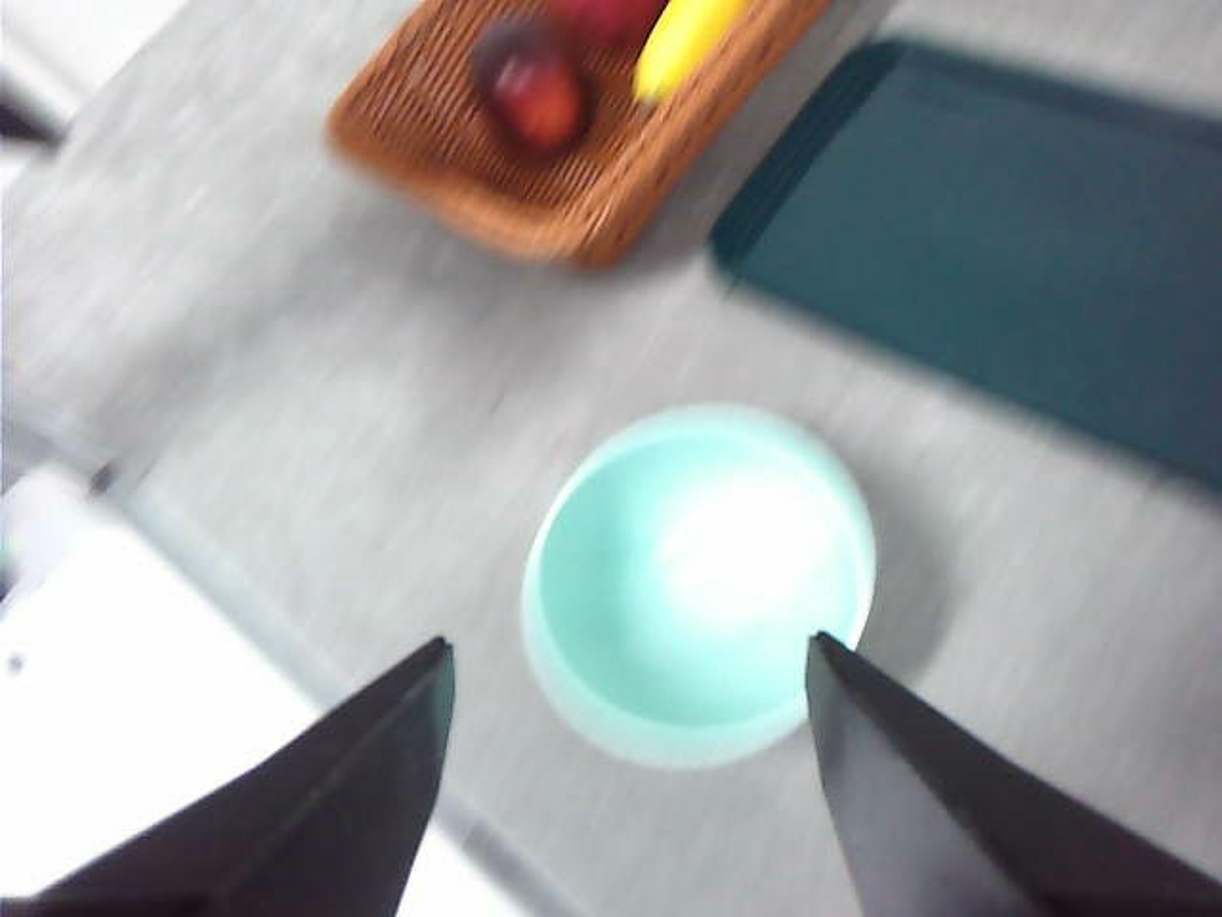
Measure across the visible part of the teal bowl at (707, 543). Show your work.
Real size ≈ 15.2 cm
Edge pixels: (590, 740), (801, 431)
Size in pixels = √((801 − 590)² + (740 − 431)²) = 374 px
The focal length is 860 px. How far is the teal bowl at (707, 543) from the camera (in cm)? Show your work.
Depth = focal length × real size ÷ size in pixels = 860 × 15.2 ÷ 374 = 35.0 cm
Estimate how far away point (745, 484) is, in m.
0.34
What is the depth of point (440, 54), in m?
0.47
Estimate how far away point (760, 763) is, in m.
0.31
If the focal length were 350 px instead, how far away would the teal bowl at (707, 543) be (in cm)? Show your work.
Depth = focal length × real size ÷ size in pixels = 350 × 15.2 ÷ 374 = 14.2 cm
